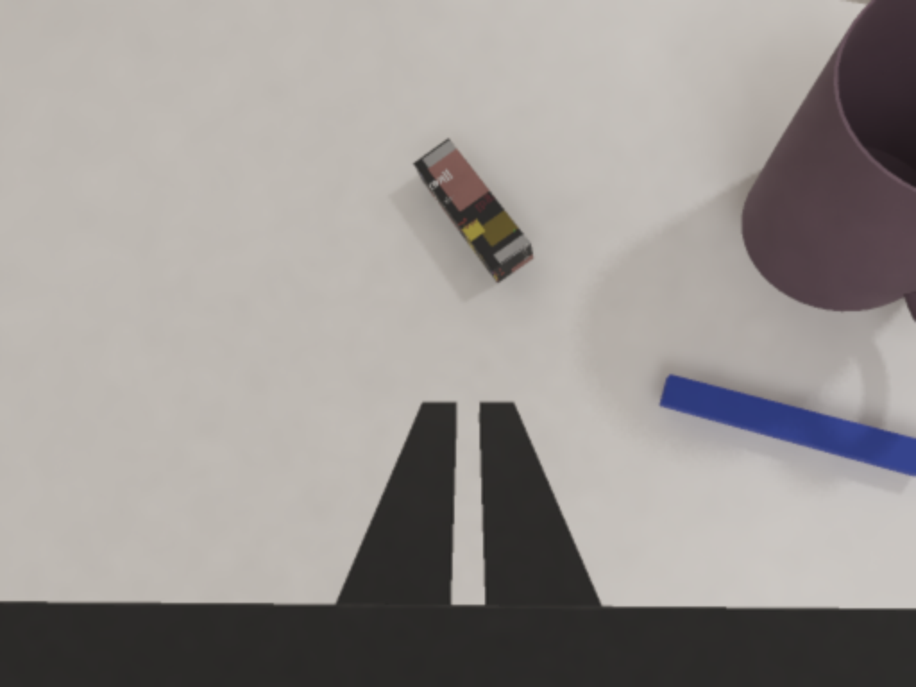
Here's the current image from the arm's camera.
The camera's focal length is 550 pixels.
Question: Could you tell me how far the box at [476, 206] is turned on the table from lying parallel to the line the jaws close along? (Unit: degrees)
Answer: 57

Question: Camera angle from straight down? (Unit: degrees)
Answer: 17

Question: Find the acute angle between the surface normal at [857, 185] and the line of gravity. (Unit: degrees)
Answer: 90

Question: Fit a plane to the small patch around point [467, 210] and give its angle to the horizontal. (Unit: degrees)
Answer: 0

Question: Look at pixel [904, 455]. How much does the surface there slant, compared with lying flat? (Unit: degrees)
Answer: 0

